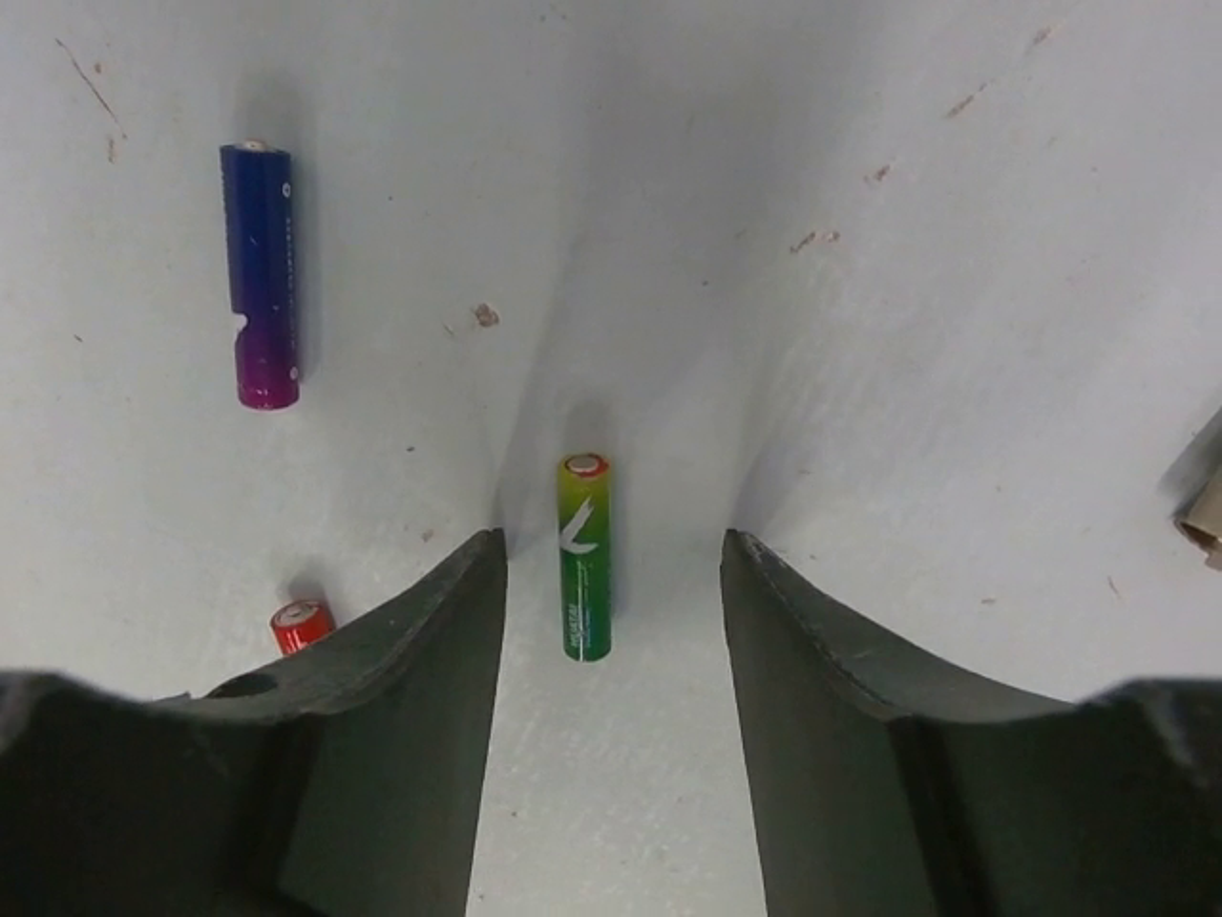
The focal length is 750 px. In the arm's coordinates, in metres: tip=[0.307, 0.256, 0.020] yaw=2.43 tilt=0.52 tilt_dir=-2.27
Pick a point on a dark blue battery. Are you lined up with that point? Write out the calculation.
Dark blue battery: pixel (256, 172)
Going straight down, the gripper lands at: (613, 547)
Offset right in the picture ≈ -0.055 m
Offset up in the picture ≈ 0.070 m
Picture right, in the arm's axes = (cos(yaw), sin(yaw)) = (cos(2.43), sin(2.43)) = (-0.757, 0.653)
Picture up, in the arm's axes = (-sin(yaw), cos(yaw)) = (-0.653, -0.757)
Move = offset right · picture right + offset up · picture up = -0.055 · (-0.757, 0.653) + 0.070 · (-0.653, -0.757) = (-0.004, -0.089) m
New position = tip + move = (0.307, 0.256) + (-0.004, -0.089) = (0.303, 0.167) m
Length of the move = √((-0.004)² + (-0.089)²) = 0.089 m
Lined up (within 0.02 m)? 0.089 ≥ 0.02, so no
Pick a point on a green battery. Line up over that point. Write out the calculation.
Green battery: pixel (583, 482)
Going straight down, the gripper lands at: (613, 547)
Offset right in the picture ≈ -0.005 m
Offset up in the picture ≈ 0.015 m
Picture right, in the arm's axes = (cos(yaw), sin(yaw)) = (cos(2.43), sin(2.43)) = (-0.757, 0.653)
Picture up, in the arm's axes = (-sin(yaw), cos(yaw)) = (-0.653, -0.757)
Move = offset right · picture right + offset up · picture up = -0.005 · (-0.757, 0.653) + 0.015 · (-0.653, -0.757) = (-0.006, -0.015) m
New position = tip + move = (0.307, 0.256) + (-0.006, -0.015) = (0.301, 0.241) m
Length of the move = √((-0.006)² + (-0.015)²) = 0.016 m
Lined up before the move (within 0.02 m)? 0.016 < 0.02, so yes
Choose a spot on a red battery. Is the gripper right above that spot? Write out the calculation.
Red battery: pixel (302, 621)
Going straight down, the gripper lands at: (613, 547)
Offset right in the picture ≈ -0.064 m
Offset up in the picture ≈ -0.016 m
Picture right, in the arm's axes = (cos(yaw), sin(yaw)) = (cos(2.43), sin(2.43)) = (-0.757, 0.653)
Picture up, in the arm's axes = (-sin(yaw), cos(yaw)) = (-0.653, -0.757)
Move = offset right · picture right + offset up · picture up = -0.064 · (-0.757, 0.653) + (-0.016) · (-0.653, -0.757) = (0.059, -0.030) m
New position = tip + move = (0.307, 0.256) + (0.059, -0.030) = (0.366, 0.226) m
Length of the move = √(0.059² + (-0.030)²) = 0.066 m
Lined up (within 0.02 m)? 0.066 ≥ 0.02, so no
